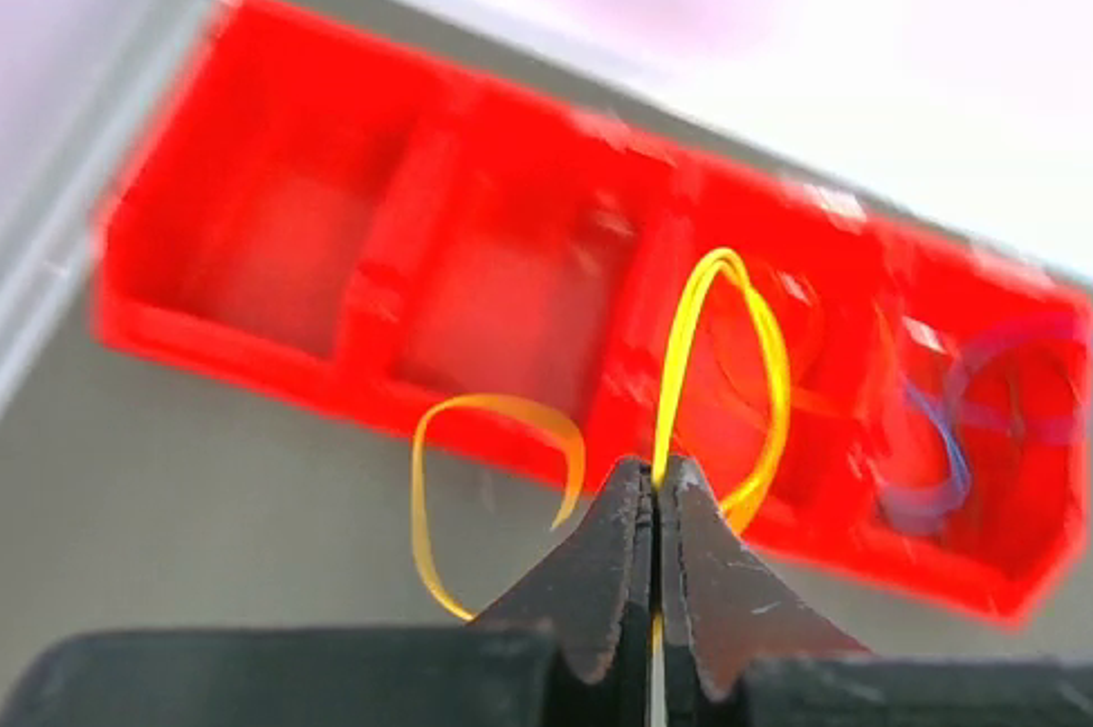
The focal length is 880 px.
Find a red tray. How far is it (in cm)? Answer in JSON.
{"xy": [414, 225], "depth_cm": 41.0}
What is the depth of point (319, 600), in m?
0.42
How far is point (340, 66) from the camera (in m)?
0.45
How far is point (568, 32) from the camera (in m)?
0.57
